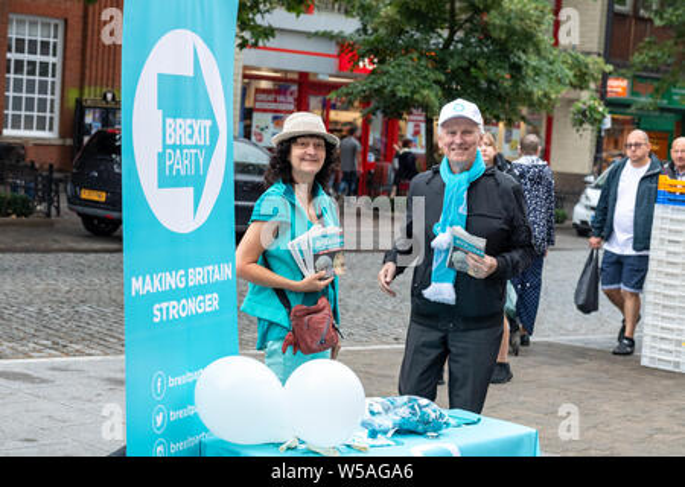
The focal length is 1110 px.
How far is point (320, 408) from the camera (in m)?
3.486
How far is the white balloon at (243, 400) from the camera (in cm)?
352.1
